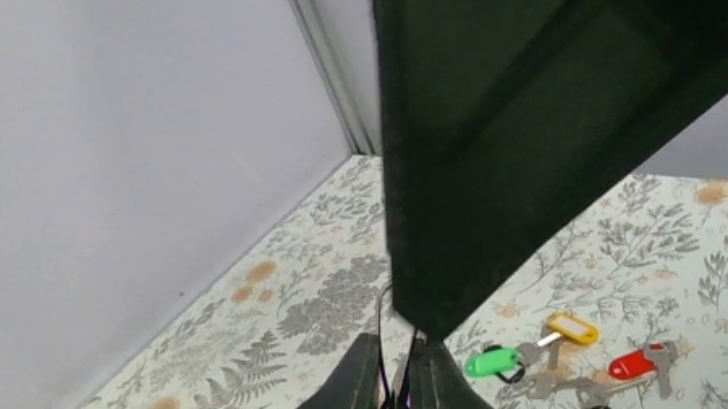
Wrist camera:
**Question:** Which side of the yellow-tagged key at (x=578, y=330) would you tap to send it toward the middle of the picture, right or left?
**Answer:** right

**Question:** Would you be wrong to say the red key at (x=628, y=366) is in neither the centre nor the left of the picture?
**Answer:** no

